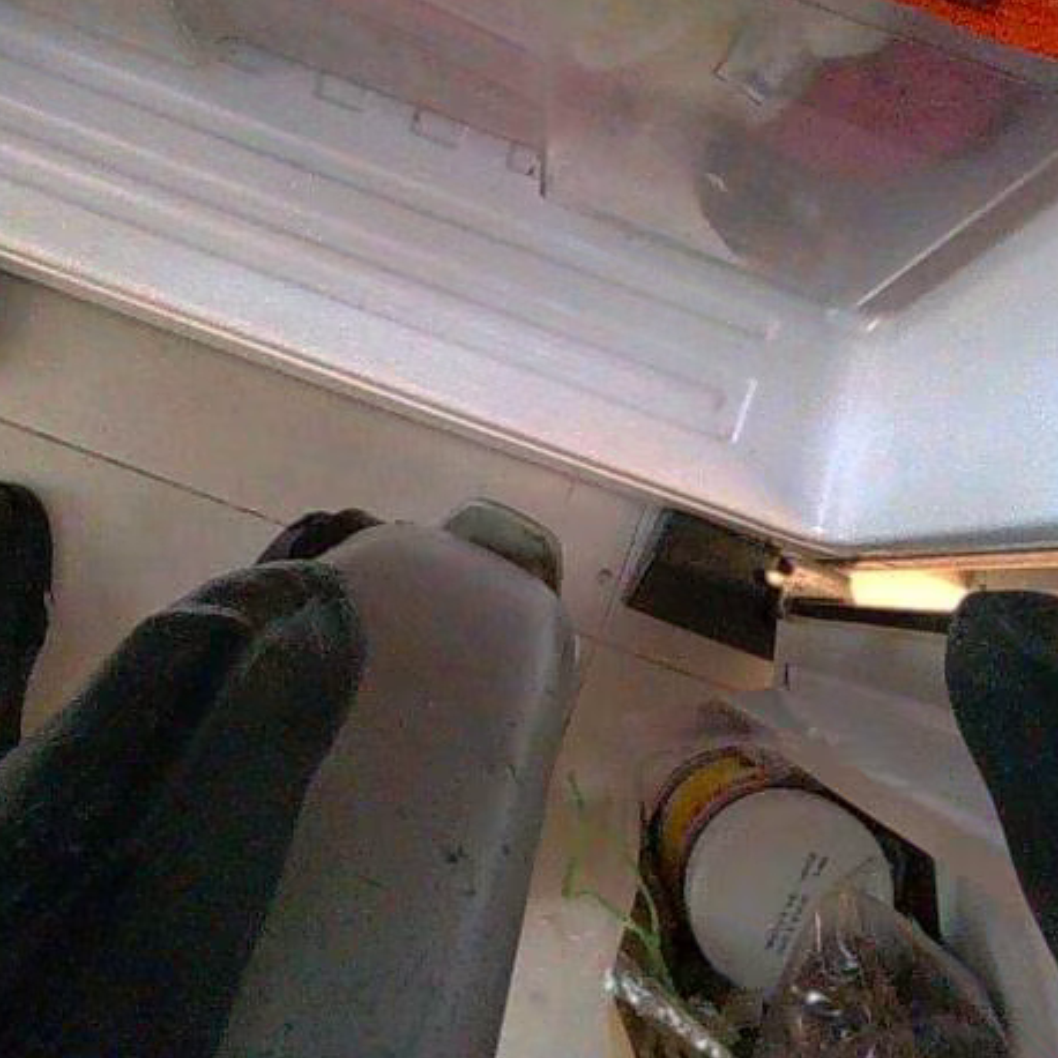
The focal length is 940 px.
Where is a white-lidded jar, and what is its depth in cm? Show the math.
Pixel: (768, 867)
Endpoints: (725, 806), (807, 921)
Apparent size = sqrt((807 - 725)^2 + (921 - 806)^2) = 141 px
Physical size: about 7.3 cm
Depth = focal length * physical size / apparent size = 940 * 7.3 / 141 = 48.7 cm
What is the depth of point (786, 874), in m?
0.48
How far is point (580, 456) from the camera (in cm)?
49.1
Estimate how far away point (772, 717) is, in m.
0.48
